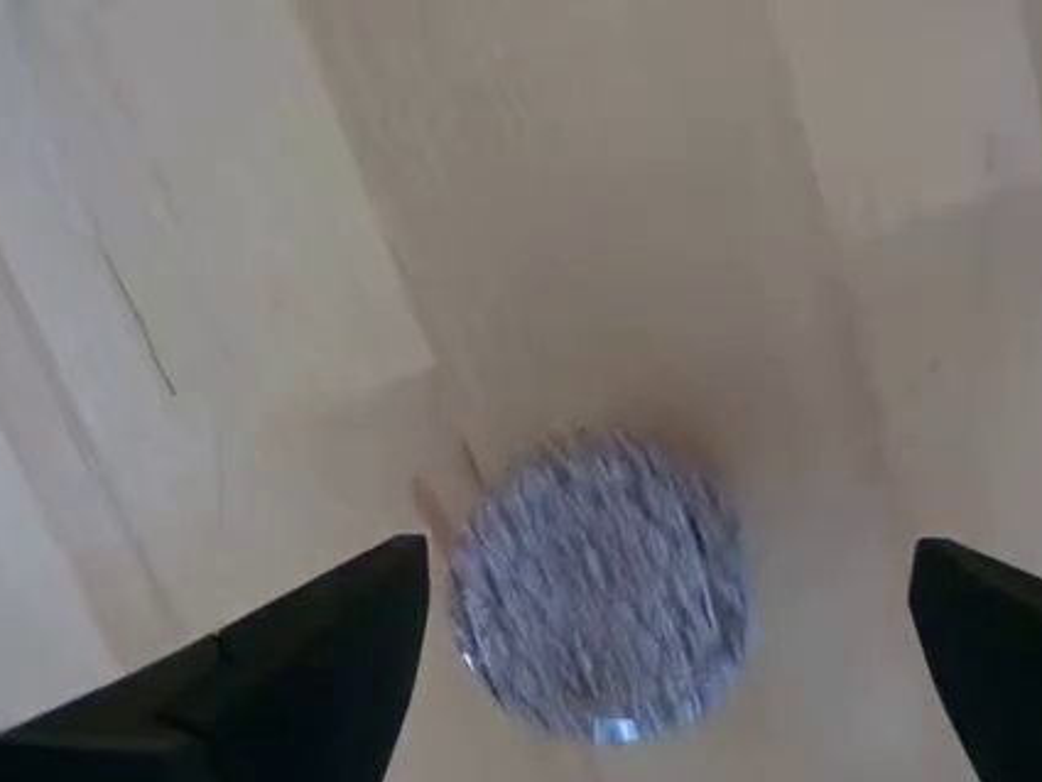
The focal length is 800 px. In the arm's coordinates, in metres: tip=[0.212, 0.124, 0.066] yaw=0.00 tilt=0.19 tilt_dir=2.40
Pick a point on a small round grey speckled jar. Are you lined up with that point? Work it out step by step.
Small round grey speckled jar: at (606, 589)
Going straight down, the gripper lands at: (692, 476)
Gap right in the image: about -0.016 m
Gap up in the image: about -0.022 m
Image right, in the arm's axes = (cos(yaw), sin(yaw)) = (cos(0.00), sin(0.00)) = (1.000, 0.000)
Image up, in the arm's axes = (-sin(yaw), cos(yaw)) = (0.000, 1.000)
Move = gap right * image right + gap up * image up = -0.016 * (1.000, 0.000) + (-0.022) * (0.000, 1.000) = (-0.016, -0.022) m
Goal = tip + move = (0.212, 0.124) + (-0.016, -0.022) = (0.196, 0.102) m
Length of the move = sqrt((-0.016)^2 + (-0.022)^2) = 0.027 m
Lined up (within 0.02 m)? 0.027 >= 0.02, so no
